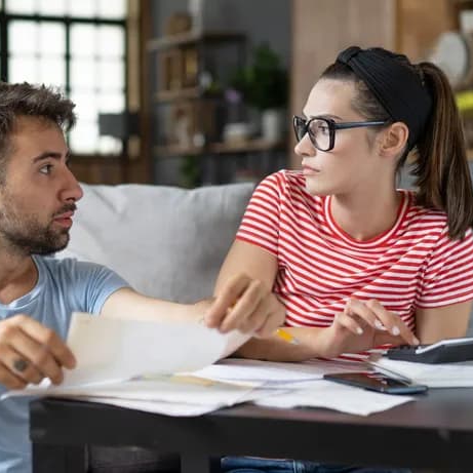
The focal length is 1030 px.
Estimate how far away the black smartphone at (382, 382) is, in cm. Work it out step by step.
Opposite edges: (326, 374), (425, 392)
True size across the line of sight ≈ 12.8 cm
Size in the image = sqrt((425 - 326)^2 + (392 - 374)^2) = 101 px
Distance = focal length * true size / size in the image = 1030 * 12.8 / 101 = 130.5 cm
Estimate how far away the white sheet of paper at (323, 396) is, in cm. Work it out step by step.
Opposite edges: (252, 401), (412, 398)
True size across the line of sight ≈ 19.0 cm
Size in the image = sqrt((412 - 252)^2 + (401 - 398)^2) = 160 px
Distance = focal length * true size / size in the image = 1030 * 19.0 / 160 = 122.3 cm
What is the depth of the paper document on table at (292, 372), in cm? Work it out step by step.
Opposite edges: (198, 370), (370, 370)
True size across the line of sight ≈ 23.8 cm
Size in the image = 370 - 198 = 172 px
Distance = focal length * true size / size in the image = 1030 * 23.8 / 172 = 142.5 cm
